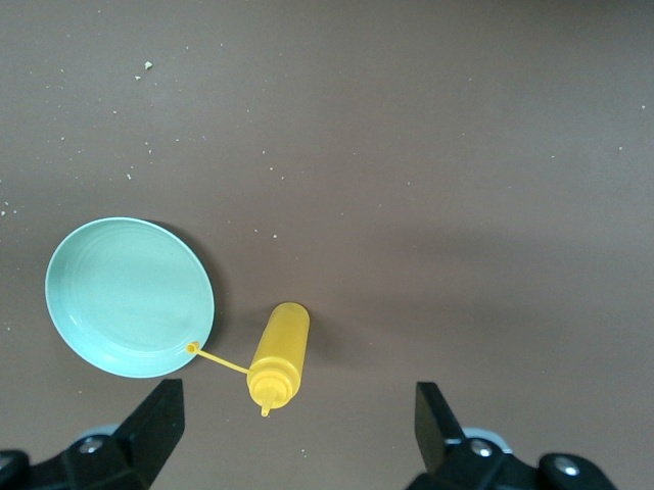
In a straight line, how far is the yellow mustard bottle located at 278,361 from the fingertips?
19.2 centimetres

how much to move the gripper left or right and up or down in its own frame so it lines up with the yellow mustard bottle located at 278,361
left 3.3 centimetres and down 6.3 centimetres

